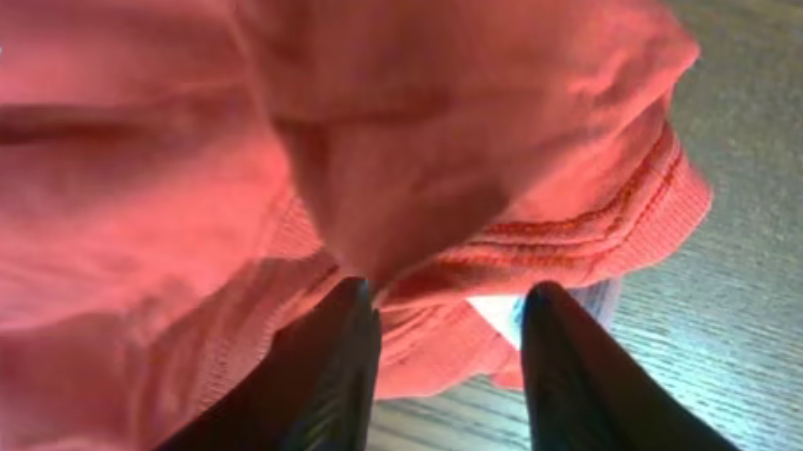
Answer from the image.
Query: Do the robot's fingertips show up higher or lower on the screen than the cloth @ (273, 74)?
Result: lower
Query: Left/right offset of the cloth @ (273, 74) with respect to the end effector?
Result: left: 35 mm
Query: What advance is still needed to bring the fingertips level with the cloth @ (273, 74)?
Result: around 42 mm
